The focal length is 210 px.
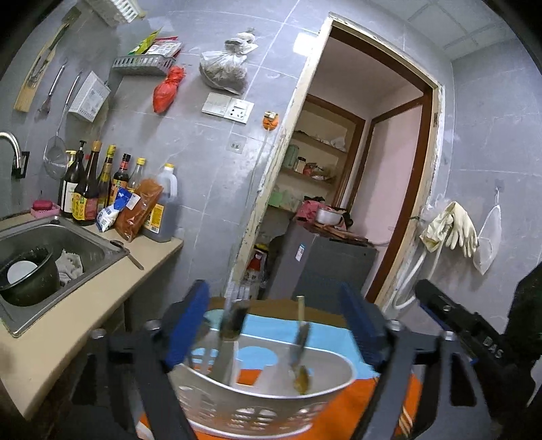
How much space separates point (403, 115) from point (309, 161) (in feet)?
3.553

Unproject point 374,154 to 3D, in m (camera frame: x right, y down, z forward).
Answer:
(0.942, -0.676, 1.662)

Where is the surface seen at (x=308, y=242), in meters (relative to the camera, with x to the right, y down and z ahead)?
(0.212, 0.083, 1.218)

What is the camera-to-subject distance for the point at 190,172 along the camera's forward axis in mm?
678

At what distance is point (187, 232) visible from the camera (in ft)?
2.356

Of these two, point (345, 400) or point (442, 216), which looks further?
point (442, 216)

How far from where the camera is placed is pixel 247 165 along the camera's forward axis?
0.699m

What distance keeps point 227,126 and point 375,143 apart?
1.606 meters

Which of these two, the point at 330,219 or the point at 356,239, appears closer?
the point at 356,239

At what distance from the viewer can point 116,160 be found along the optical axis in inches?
24.56

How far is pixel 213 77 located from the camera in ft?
1.783

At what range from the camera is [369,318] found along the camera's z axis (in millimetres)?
84

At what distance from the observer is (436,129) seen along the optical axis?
74.3 centimetres

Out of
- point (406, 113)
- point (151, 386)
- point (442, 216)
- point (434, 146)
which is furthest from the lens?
point (406, 113)

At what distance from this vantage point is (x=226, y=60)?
522 mm

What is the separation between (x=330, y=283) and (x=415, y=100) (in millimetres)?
1533

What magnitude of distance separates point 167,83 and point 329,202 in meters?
1.857

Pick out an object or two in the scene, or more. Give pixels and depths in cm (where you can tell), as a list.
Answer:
- white basket (264, 396): 12.2 cm
- knife (228, 342)
- spoon (300, 352): 17.4 cm
